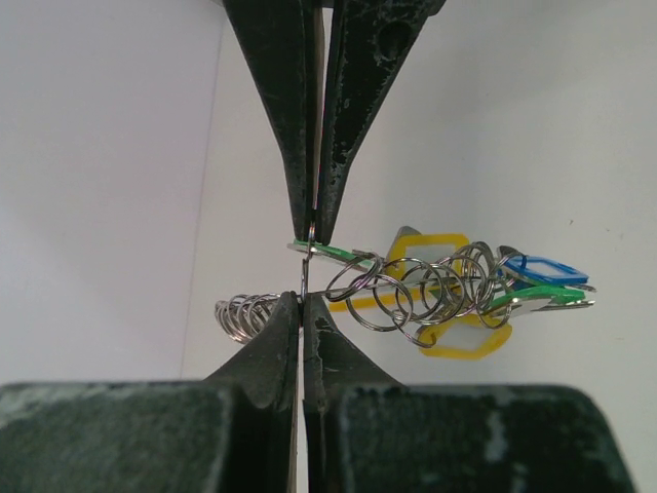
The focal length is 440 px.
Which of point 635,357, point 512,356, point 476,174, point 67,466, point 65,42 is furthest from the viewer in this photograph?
point 65,42

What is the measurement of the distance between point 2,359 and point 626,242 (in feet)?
2.42

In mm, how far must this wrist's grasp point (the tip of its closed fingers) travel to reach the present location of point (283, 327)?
39

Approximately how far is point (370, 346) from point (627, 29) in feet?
1.20

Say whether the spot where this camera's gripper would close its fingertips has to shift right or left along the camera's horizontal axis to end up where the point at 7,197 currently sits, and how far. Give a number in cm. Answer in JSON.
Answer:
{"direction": "left", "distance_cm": 45.1}

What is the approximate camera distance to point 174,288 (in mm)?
775

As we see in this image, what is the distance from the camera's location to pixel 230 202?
75.3 cm

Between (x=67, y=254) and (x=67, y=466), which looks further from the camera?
(x=67, y=254)

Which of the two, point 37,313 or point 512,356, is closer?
point 512,356

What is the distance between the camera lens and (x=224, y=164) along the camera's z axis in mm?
792

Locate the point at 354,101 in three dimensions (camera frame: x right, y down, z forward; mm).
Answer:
(6, -37, 114)

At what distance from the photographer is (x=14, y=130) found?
623 millimetres

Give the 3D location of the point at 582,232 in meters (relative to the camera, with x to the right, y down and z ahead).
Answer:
(0.201, -0.011, 0.359)

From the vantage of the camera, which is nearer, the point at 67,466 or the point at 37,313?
the point at 67,466

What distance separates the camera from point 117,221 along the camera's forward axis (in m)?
0.72

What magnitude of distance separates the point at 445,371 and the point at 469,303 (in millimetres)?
287

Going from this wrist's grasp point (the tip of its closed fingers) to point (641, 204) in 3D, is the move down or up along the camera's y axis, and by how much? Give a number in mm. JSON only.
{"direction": "up", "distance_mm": 49}

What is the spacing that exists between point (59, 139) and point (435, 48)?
56.4 centimetres

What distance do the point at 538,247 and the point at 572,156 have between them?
79 mm

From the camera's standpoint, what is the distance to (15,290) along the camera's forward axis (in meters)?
0.61

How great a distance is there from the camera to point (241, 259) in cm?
70.0

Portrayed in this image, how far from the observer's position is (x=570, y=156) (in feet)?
1.24

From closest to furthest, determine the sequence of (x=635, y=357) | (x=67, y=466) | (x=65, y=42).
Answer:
(x=67, y=466) < (x=635, y=357) < (x=65, y=42)

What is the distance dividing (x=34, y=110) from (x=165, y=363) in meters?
0.45

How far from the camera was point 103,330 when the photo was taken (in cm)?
68.6

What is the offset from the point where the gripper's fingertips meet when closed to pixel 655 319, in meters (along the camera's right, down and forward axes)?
(0.235, 0.033, 0.165)

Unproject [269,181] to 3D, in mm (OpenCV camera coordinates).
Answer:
(-92, -100, 682)
